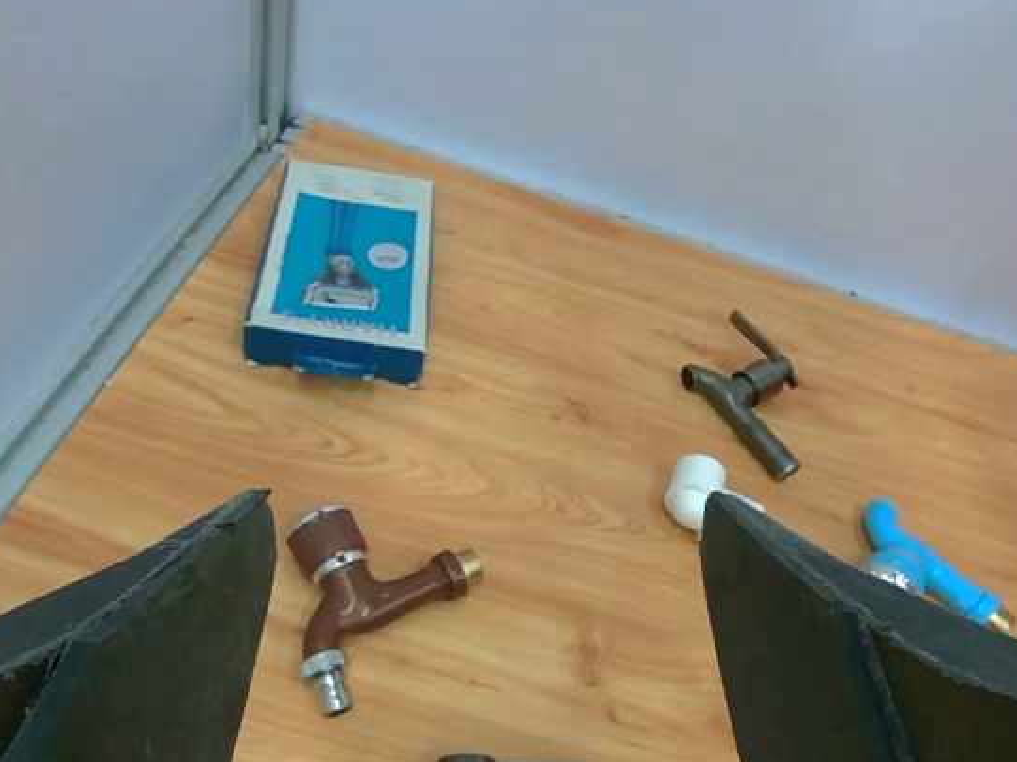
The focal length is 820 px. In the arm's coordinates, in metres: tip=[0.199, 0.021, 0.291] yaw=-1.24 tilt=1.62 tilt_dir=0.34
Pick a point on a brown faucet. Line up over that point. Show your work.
Brown faucet: pixel (365, 602)
Going straight down, the gripper lands: below the picture
Offset right in the picture: about -0.009 m
Offset up in the picture: about 0.122 m
Picture right, in the arm's axes = (cos(yaw), sin(yaw)) = (cos(-1.24), sin(-1.24)) = (0.325, -0.946)
Picture up, in the arm's axes = (-sin(yaw), cos(yaw)) = (0.946, 0.325)
Move = offset right * picture right + offset up * picture up = -0.009 * (0.325, -0.946) + 0.122 * (0.946, 0.325) = (0.112, 0.048) m
New position = tip + move = (0.199, 0.021) + (0.112, 0.048) = (0.311, 0.069) m
Length of the move = sqrt(0.112^2 + 0.048^2) = 0.122 m
Lined up before the move (within 0.02 m)? 0.122 >= 0.02, so no
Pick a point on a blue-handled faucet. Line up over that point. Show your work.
Blue-handled faucet: pixel (906, 564)
Going straight down, the gripper lands: below the picture
Offset right in the picture: about 0.319 m
Offset up in the picture: about 0.182 m
Picture right, in the arm's axes = (cos(yaw), sin(yaw)) = (cos(-1.24), sin(-1.24)) = (0.325, -0.946)
Picture up, in the arm's axes = (-sin(yaw), cos(yaw)) = (0.946, 0.325)
Move = offset right * picture right + offset up * picture up = 0.319 * (0.325, -0.946) + 0.182 * (0.946, 0.325) = (0.276, -0.243) m
New position = tip + move = (0.199, 0.021) + (0.276, -0.243) = (0.475, -0.222) m
Length of the move = sqrt(0.276^2 + (-0.243)^2) = 0.368 m
Lined up before the move (within 0.02 m)? 0.368 >= 0.02, so no
